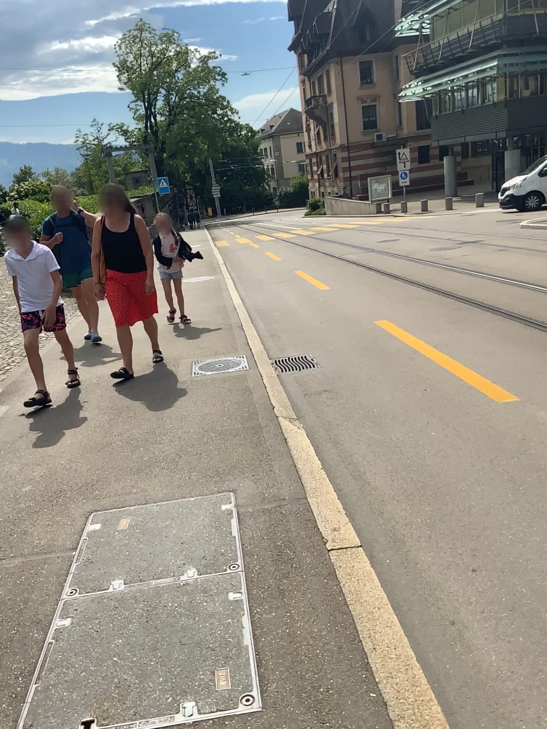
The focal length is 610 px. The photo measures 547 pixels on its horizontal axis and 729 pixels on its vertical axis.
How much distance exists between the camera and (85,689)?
190cm

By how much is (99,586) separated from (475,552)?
1.55 metres

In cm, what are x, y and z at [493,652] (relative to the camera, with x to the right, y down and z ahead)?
(73, 98, 201)

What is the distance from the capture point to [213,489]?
3.16 m

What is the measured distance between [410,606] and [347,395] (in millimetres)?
2354

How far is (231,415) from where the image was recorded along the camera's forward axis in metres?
4.20

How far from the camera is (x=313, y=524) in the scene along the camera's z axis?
2.74 m

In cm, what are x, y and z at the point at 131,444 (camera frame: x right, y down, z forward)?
(-89, 56, 383)

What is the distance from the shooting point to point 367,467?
3424 mm

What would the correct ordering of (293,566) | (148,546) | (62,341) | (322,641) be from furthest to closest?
(62,341), (148,546), (293,566), (322,641)

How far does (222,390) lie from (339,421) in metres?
1.10

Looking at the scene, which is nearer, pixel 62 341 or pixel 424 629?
pixel 424 629

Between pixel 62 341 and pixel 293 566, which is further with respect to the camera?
pixel 62 341

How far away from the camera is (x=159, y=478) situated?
334cm

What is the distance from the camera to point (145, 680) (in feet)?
6.27

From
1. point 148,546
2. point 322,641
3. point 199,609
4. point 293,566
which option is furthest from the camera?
point 148,546

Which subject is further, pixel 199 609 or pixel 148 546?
pixel 148 546

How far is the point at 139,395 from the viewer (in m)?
4.76

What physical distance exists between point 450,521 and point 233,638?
1.20 meters

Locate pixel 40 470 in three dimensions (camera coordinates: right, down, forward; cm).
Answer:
(-136, 67, 356)

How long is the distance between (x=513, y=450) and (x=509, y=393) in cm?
95

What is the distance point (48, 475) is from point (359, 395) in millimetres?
2227

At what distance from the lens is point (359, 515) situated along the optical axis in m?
2.92
